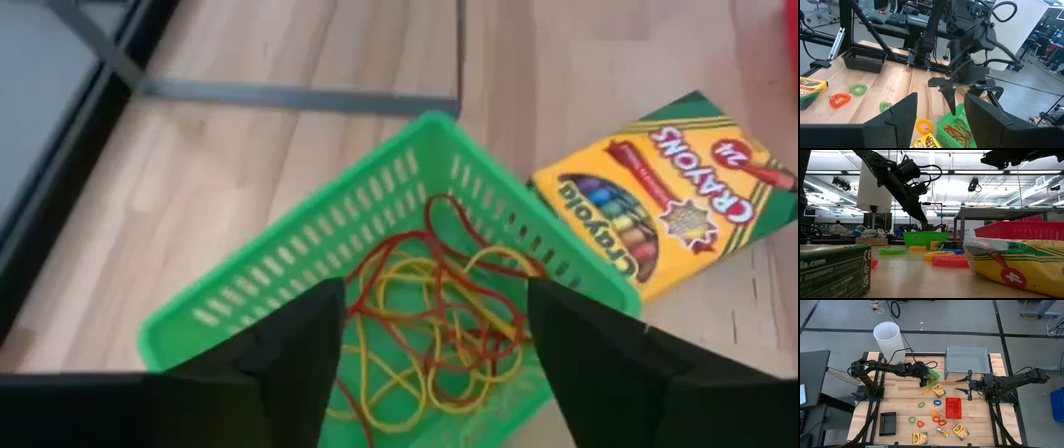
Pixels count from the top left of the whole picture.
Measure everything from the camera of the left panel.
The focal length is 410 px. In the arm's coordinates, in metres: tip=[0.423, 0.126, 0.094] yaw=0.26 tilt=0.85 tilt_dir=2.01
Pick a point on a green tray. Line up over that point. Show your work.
Green tray: at (312, 236)
Where the gripper would land: (462, 354)
Offset right in the picture ≈ -0.058 m
Offset up in the picture ≈ 0.043 m
Picture right, in the arm's axes = (cos(yaw), sin(yaw)) = (cos(0.26), sin(0.26)) = (0.966, 0.257)
Picture up, in the arm's axes = (-sin(yaw), cos(yaw)) = (-0.257, 0.966)
Move = offset right × picture right + offset up × picture up = -0.058 × (0.966, 0.257) + 0.043 × (-0.257, 0.966) = (-0.067, 0.027) m
Goal = tip + move = (0.423, 0.126) + (-0.067, 0.027) = (0.356, 0.153) m
Distance to move = √((-0.067)² + 0.027²) = 0.072 m
Lined up before moving (within 0.02 m)? 0.072 ≥ 0.02, so no
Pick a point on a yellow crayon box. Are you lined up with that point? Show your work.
Yellow crayon box: at (666, 187)
Where the gripper would land: (462, 354)
Offset right in the picture ≈ 0.096 m
Offset up in the picture ≈ 0.066 m
Picture right, in the arm's axes = (cos(yaw), sin(yaw)) = (cos(0.26), sin(0.26)) = (0.966, 0.257)
Picture up, in the arm's axes = (-sin(yaw), cos(yaw)) = (-0.257, 0.966)
Move = offset right × picture right + offset up × picture up = 0.096 × (0.966, 0.257) + 0.066 × (-0.257, 0.966) = (0.076, 0.088) m
Goal = tip + move = (0.423, 0.126) + (0.076, 0.088) = (0.499, 0.214) m
Distance to move = √(0.076² + 0.088²) = 0.116 m
Lined up (within 0.02 m)? 0.116 ≥ 0.02, so no
